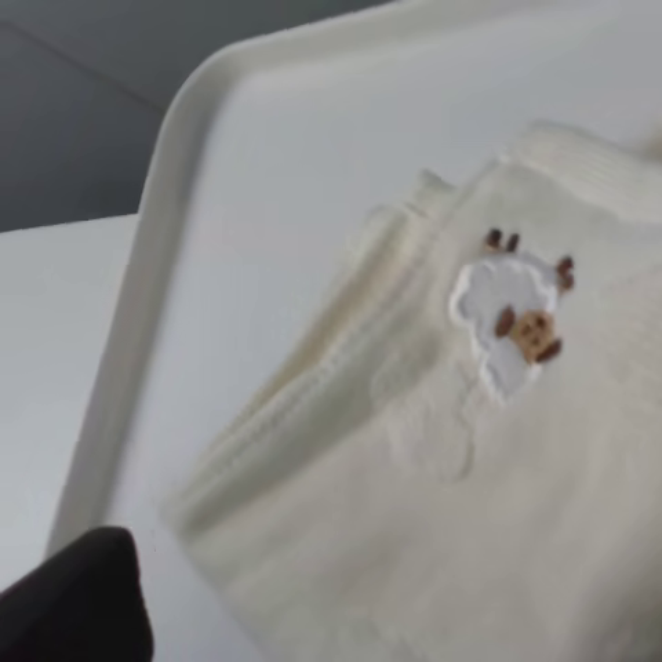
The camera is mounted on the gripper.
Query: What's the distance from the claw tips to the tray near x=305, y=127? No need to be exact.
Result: Distance is 21 centimetres.
